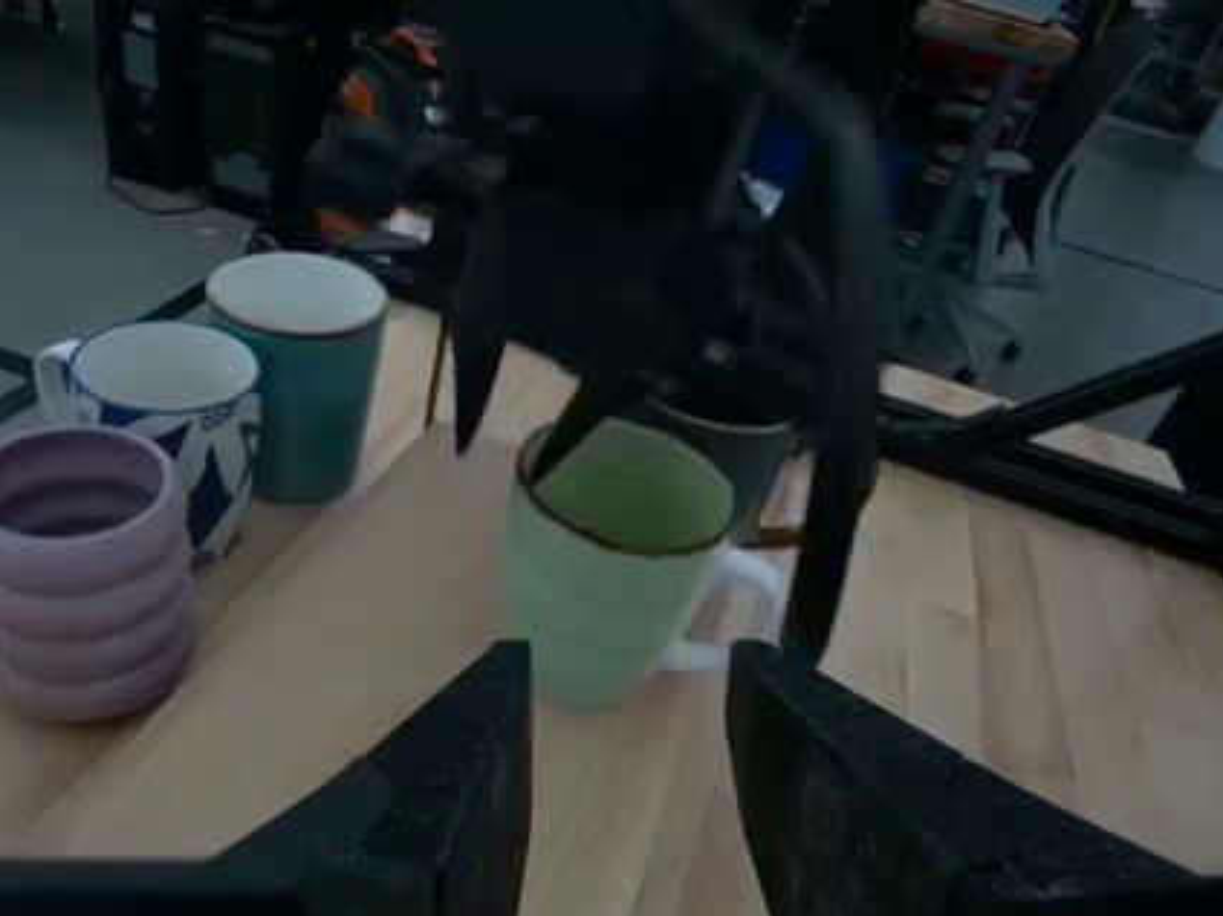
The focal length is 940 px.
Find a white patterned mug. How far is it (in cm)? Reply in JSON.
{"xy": [157, 377], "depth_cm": 42.8}
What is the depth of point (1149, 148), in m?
5.149
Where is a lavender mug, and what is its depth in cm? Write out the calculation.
Pixel: (53, 507)
Edges: (41, 432), (63, 717)
Apparent size = √((63 − 41)² + (717 − 432)²) = 286 px
Physical size ≈ 11.8 cm
Distance = focal length × physical size ÷ apparent size = 940 × 11.8 ÷ 286 = 38.8 cm
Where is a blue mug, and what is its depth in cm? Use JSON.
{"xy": [299, 301], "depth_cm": 48.6}
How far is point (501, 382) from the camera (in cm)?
68.5
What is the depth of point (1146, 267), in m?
3.734
